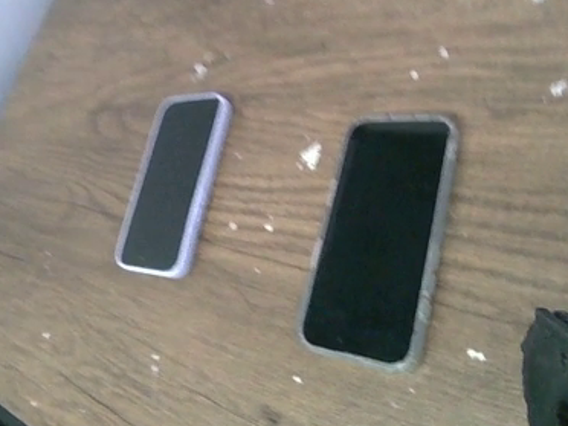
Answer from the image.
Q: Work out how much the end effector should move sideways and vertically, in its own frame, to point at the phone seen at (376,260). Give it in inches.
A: 3.1in right and 5.6in down
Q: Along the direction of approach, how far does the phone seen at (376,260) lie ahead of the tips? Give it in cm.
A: 21.1cm
